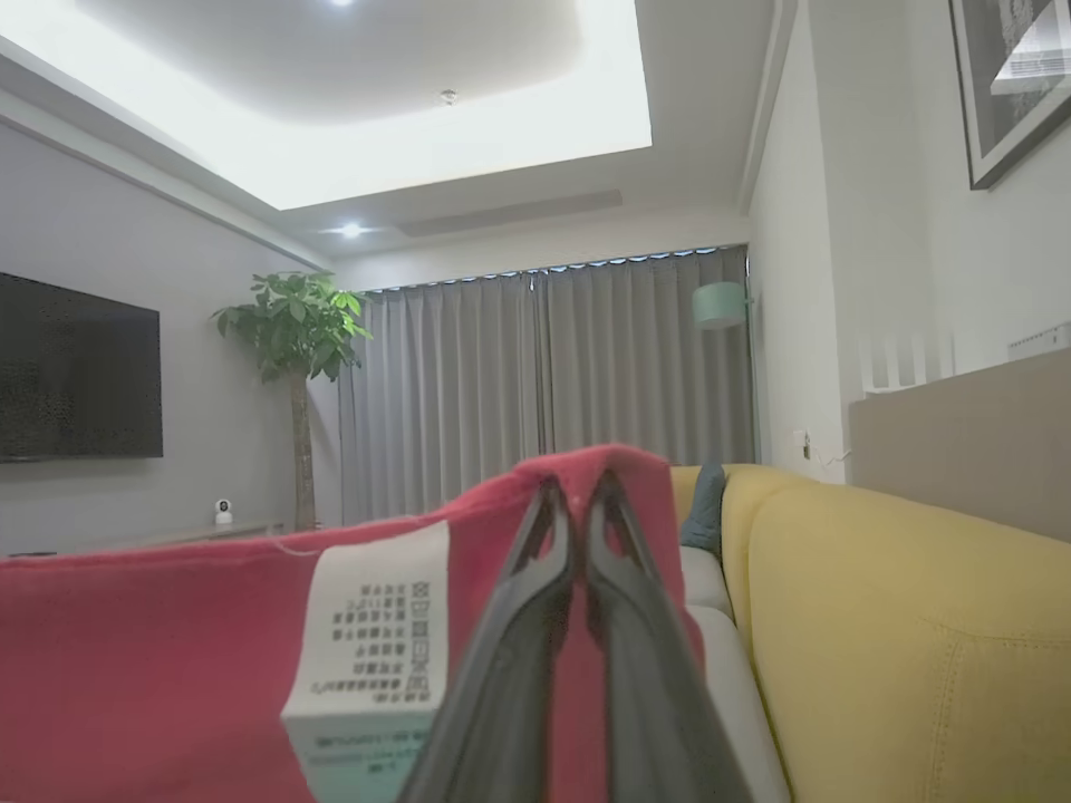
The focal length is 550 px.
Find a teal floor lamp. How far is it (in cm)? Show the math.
Location: (720, 303)
Edges: (693, 308), (748, 303)
Size in pixels = √((748 − 693)² + (308 − 303)²) = 55 px
Physical size ≈ 30.6 cm
Depth = focal length × physical size / size in pixels = 550 × 30.6 / 55 = 306.0 cm
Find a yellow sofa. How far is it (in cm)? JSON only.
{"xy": [976, 647], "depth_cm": 38.6}
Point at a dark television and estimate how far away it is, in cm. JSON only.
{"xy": [7, 357], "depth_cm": 201.7}
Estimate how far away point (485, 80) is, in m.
2.62
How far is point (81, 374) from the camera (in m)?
2.30
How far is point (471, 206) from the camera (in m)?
3.63
